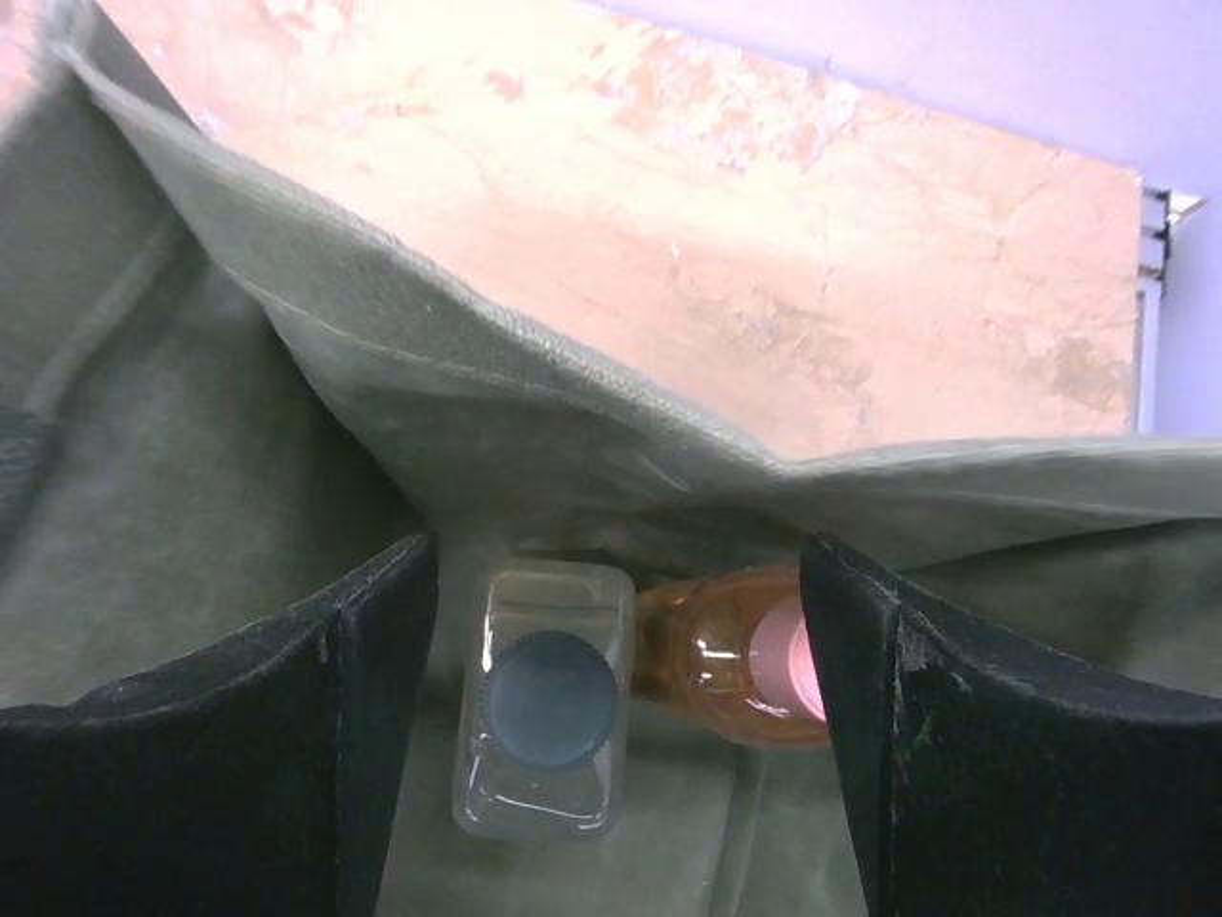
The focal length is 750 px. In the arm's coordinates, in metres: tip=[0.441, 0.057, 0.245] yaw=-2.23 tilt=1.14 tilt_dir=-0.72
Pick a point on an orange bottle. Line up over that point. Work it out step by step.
Orange bottle: pixel (736, 654)
Spot straight below the gripper: (588, 580)
Gap right in the image ~ 0.040 m
Gap up in the image ~ -0.020 m
Image right, in the arm's axes = (cos(yaw), sin(yaw)) = (cos(-2.23), sin(-2.23)) = (-0.612, -0.790)
Image up, in the arm's axes = (-sin(yaw), cos(yaw)) = (0.790, -0.612)
Move = gap right * image right + gap up * image up = 0.040 * (-0.612, -0.790) + (-0.020) * (0.790, -0.612) = (-0.040, -0.019) m
Target = tip + move = (0.441, 0.057) + (-0.040, -0.019) = (0.401, 0.038) m
Length of the move = sqrt((-0.040)**2 + (-0.019)**2) = 0.044 m
Already lined up (within 0.02 m)? 0.044 >= 0.02, so no
